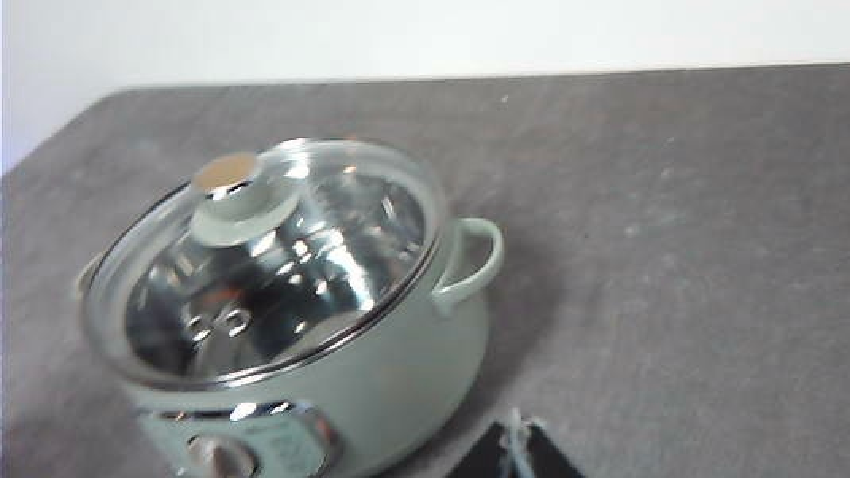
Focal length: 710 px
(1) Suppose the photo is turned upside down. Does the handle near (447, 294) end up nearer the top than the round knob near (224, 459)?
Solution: no
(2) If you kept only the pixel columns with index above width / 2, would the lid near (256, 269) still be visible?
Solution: no
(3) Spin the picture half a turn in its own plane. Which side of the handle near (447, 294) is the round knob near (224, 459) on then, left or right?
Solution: right
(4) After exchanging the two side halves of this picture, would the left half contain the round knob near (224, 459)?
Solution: no
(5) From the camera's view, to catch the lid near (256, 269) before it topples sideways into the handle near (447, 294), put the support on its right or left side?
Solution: right
